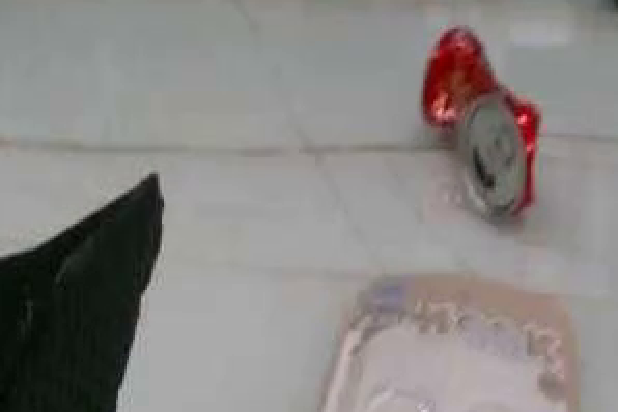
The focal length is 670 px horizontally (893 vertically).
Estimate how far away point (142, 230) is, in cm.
11.2
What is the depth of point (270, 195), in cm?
41.7
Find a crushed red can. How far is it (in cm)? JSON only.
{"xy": [502, 160], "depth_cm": 38.1}
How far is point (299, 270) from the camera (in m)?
0.364
